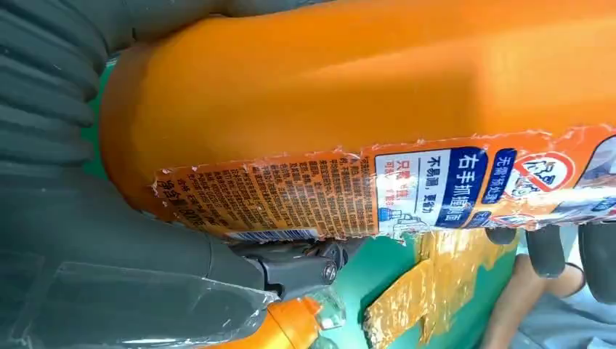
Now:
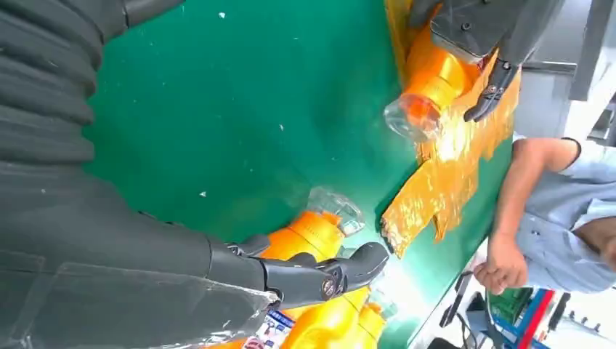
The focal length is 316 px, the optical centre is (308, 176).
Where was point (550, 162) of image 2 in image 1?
[553, 286]
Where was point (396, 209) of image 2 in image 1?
[383, 303]
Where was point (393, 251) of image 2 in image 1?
[371, 347]
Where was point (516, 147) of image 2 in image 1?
[518, 261]
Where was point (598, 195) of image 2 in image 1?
[599, 334]
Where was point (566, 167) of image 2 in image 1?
[569, 295]
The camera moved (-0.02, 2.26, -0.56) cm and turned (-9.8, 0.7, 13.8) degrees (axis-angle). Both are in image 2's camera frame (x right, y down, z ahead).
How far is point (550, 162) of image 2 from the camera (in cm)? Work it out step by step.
In image 1: (553, 286)
Lens distortion: small
With the camera's turn undone = (553, 286) rotated by (9.8, -0.7, -13.8) degrees = (552, 170)
Shift in y = 170 - 162 = 8 px, too small to triangulate
Depth by eye ~ 76.6 cm
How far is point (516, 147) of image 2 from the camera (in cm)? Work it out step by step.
In image 1: (518, 261)
Lens distortion: small
With the camera's turn undone = (518, 261) rotated by (9.8, -0.7, -13.8) degrees = (516, 155)
Shift in y = 155 - 147 = 8 px, too small to triangulate
Depth by eye ~ 77.7 cm
